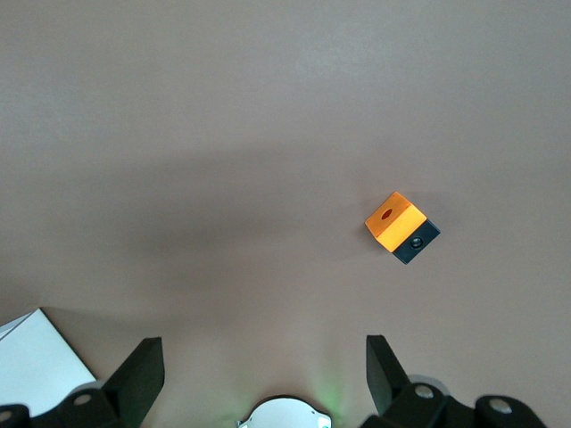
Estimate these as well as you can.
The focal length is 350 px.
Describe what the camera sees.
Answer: A small orange and black block-like object rests on a plain grey-beige surface. Black gripper parts reach in from the bottom edge, with a rounded white part between them. A white, straight-edged object is partly visible at the lower left.
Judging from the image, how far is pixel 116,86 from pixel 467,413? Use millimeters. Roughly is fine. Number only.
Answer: 547
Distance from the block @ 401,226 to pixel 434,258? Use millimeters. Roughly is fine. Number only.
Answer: 146
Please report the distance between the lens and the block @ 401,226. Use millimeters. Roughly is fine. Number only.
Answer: 488
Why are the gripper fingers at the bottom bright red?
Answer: They aren't red; they're black.
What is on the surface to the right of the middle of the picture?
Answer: It is a small block-like object with an orange part and a black part, each with a round mark.
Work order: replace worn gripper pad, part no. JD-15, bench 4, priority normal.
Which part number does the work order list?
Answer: JD-15
